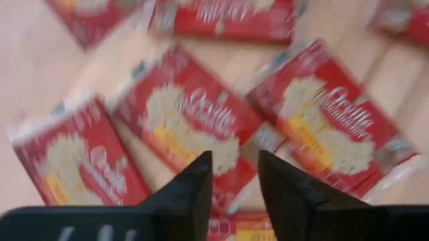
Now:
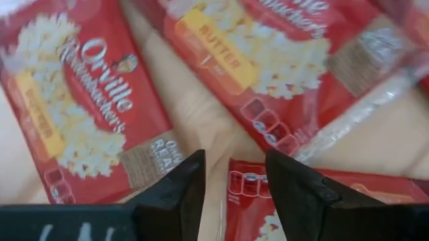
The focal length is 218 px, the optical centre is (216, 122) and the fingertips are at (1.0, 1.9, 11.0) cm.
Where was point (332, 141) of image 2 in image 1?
[245, 196]
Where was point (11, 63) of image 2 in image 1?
[41, 168]
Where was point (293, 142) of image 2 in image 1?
[225, 200]
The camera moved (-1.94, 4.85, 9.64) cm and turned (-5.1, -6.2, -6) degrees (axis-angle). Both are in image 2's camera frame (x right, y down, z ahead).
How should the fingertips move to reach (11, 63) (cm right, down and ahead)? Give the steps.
In image 1: (41, 168)
Lens distortion: small
With the camera's turn undone = (41, 168) rotated by (5.1, 6.2, 6) degrees = (76, 130)
Disparity in y = 130 - 63 = 67 px
Pixels from centre = 130 - 122 = 8 px
Depth = (focal length × move down - pixels from centre × move ahead) / disparity = (218 × 4.85 - 8 × 9.64) / 67 = (1057.3 - 77.12) / 67 = 980.18 / 67 = 14.6 cm
Right of the camera ≈ -13.9 cm
Down from the camera ≈ -4.1 cm
Offset = (right, down, depth) - fingertips = (-13.9, -4.1, 14.6) - (1.0, 1.9, 11.0) = (-14.9, -6.0, 3.6) cm
Between the fingers? no
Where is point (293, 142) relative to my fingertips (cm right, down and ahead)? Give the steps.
In image 1: (225, 200)
Lens distortion: small
With the camera's turn undone = (225, 200) rotated by (5.1, 6.2, 6) degrees = (241, 181)
Disparity in x = 241 - 293 = -52 px
Pixels from centre = 241 - 216 = 25 px
Depth = (focal length × move right - pixels from centre × move ahead) / disparity = (218 × (-1.94) - 25 × 9.64) / (-52) = (-422.92 - 241) / (-52) = -663.92 / (-52) = 12.8 cm
Right of the camera = (x - centre x) × depth / focal length = (293 - 216) × 12.8 / 218 = 4.5 cm
Down from the camera = (y - centre y) × depth / focal length = (142 - 122) × 12.8 / 218 = 1.2 cm
Offset = (right, down, depth) - fingertips = (4.5, 1.2, 12.8) - (1.0, 1.9, 11.0) = (3.5, -0.7, 1.8) cm
Between the fingers? no
